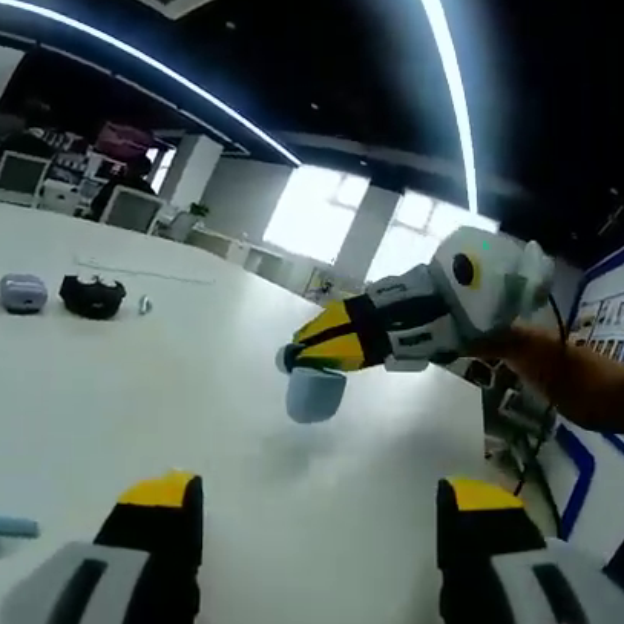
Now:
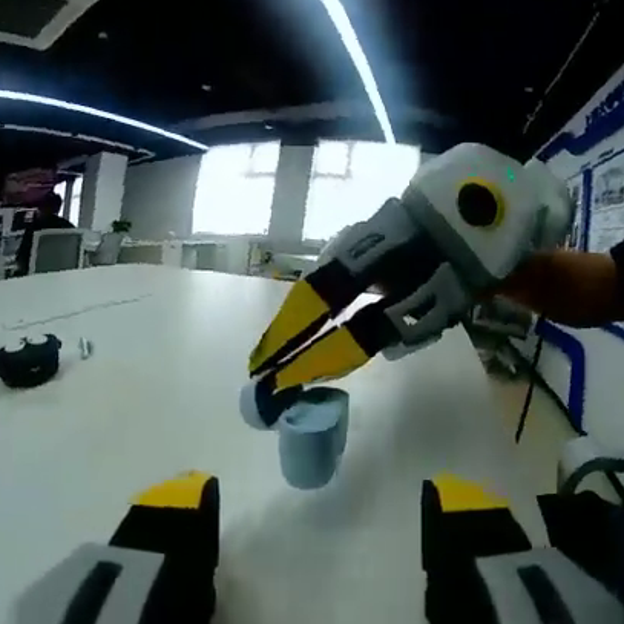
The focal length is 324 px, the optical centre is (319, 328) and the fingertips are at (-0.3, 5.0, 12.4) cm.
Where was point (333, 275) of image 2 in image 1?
[361, 303]
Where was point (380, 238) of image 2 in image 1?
[405, 289]
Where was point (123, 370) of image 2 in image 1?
[172, 339]
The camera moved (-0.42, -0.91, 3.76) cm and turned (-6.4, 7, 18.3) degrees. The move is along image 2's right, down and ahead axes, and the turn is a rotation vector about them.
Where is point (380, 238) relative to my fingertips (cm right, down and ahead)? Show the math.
Same point in image 1: (405, 289)
Lens distortion: too large to triangulate
Depth by eye ≈ 17.1 cm
Right of the camera ≈ 3.4 cm
Down from the camera ≈ -5.0 cm
From the fingertips = (right, down, depth) - fingertips = (3.4, -5.0, 17.1) - (-0.3, 5.0, 12.4) = (3.7, -10.0, 4.7) cm
Is that point where the fingertips would close? no
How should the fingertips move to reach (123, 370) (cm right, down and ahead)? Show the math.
Same point in image 1: (172, 339)
Lens distortion: too large to triangulate
Depth by eye ≈ 25.3 cm
Right of the camera ≈ -17.7 cm
Down from the camera ≈ 3.8 cm
From the fingertips = (right, down, depth) - fingertips = (-17.7, 3.8, 25.3) - (-0.3, 5.0, 12.4) = (-17.4, -1.2, 12.9) cm
Is that point where the fingertips would close? no
